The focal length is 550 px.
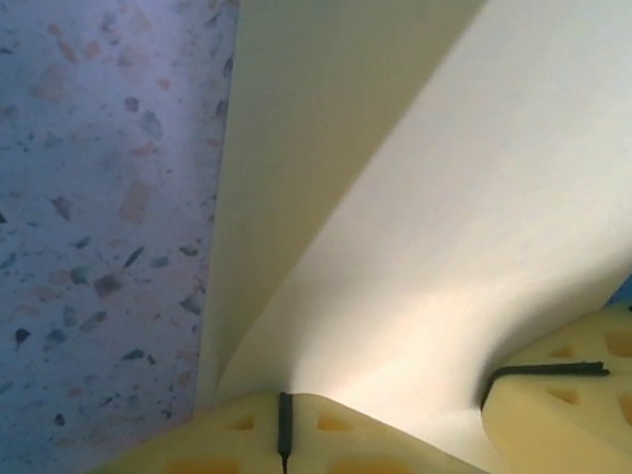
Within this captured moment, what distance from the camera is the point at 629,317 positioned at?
13.0 centimetres

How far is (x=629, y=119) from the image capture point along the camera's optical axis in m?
0.12

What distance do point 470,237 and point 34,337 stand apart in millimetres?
76

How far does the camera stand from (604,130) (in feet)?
0.39

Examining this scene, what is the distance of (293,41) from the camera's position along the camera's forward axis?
2.77 inches

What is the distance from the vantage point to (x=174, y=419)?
83mm

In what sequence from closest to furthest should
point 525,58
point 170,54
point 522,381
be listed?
point 170,54 → point 525,58 → point 522,381

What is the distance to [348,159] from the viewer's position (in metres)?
0.08

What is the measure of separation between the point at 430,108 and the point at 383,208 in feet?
0.06

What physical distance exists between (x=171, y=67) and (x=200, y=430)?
48 mm

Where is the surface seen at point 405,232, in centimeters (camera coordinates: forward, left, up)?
(9.5, -1.5, 0.1)

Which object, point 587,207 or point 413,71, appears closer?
point 413,71

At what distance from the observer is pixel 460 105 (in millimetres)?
91

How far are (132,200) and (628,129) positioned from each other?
0.354 feet

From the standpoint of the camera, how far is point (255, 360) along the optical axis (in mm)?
87

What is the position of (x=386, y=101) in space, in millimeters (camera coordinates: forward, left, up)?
(82, -10, 20)

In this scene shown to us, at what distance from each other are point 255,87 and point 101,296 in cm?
3.4

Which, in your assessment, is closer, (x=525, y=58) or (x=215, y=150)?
(x=215, y=150)

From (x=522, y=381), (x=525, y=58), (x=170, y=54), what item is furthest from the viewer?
(x=522, y=381)

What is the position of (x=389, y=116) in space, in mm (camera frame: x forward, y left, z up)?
(84, -11, 18)

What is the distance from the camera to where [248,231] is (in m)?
0.08

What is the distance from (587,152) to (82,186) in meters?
0.10
